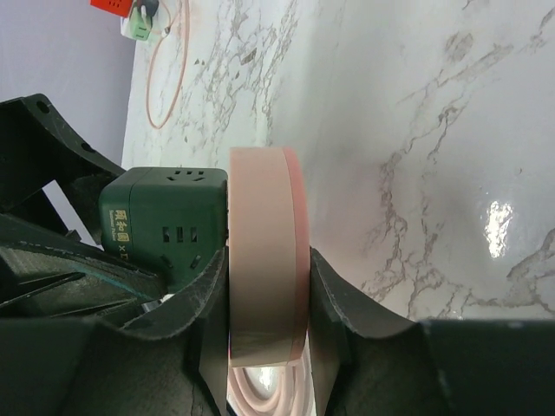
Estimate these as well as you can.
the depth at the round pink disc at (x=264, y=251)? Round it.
Close to 0.11 metres.

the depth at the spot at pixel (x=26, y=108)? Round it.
Close to 0.19 metres.

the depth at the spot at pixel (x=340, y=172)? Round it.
Close to 0.20 metres.

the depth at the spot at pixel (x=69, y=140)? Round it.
Close to 0.20 metres.

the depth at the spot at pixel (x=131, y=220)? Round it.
Close to 0.15 metres.

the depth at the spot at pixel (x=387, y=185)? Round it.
Close to 0.18 metres.

